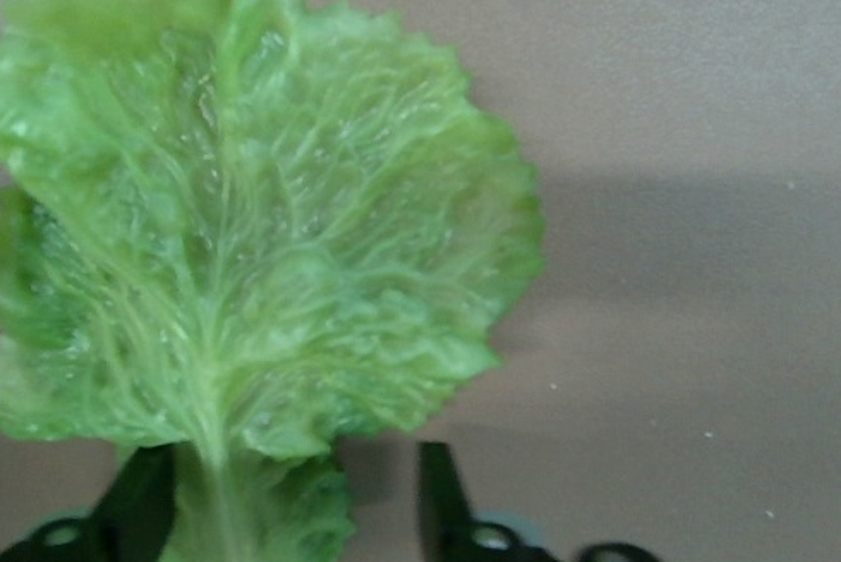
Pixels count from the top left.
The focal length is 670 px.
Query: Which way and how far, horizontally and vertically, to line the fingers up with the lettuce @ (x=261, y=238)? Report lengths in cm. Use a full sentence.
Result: Lining up the fingers on the lettuce means moving them 0.4 centimetres to the left and 6.4 centimetres up.
